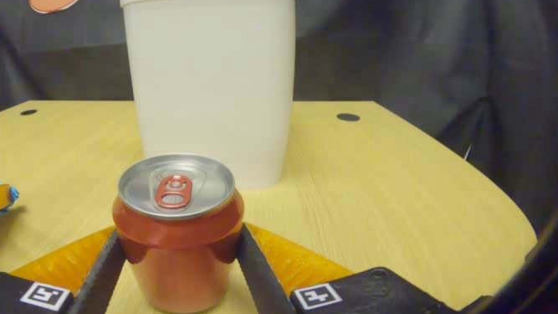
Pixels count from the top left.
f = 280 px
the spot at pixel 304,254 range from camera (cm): 12
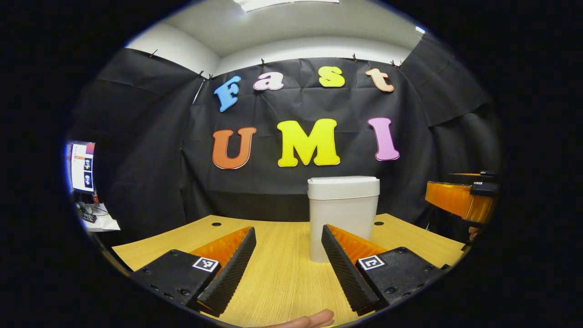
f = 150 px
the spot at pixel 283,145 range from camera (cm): 79
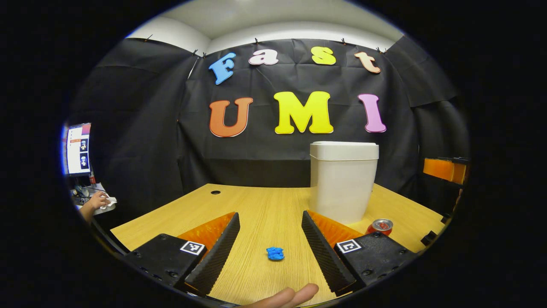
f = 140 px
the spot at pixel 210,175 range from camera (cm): 80
